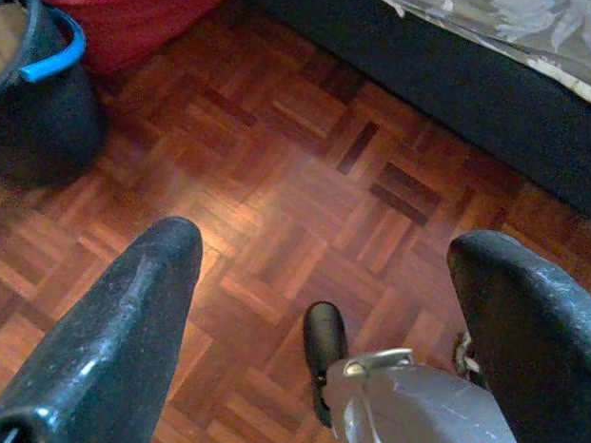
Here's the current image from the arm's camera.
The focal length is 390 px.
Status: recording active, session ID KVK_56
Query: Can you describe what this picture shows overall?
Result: The camera looks down at a reddish-brown wooden floor laid in a parquet pattern, with two dark gripper fingers reaching in from the lower corners. A black shoe and something grey are near the bottom, and a dark bucket with a blue handle piece stands at the upper left. Along the upper right is a dark base with pale patterned fabric on top.
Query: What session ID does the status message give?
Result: KVK_56
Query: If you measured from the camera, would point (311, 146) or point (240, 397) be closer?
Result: point (240, 397)
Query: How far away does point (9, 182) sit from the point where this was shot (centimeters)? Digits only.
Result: 68
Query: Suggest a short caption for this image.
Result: Gripper view over a parquet floor
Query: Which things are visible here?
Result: A dark bucket, red fabric, a black shoe, a grey object, pale patterned fabric on a dark base, two dark gripper fingers and a wooden floor are visible.
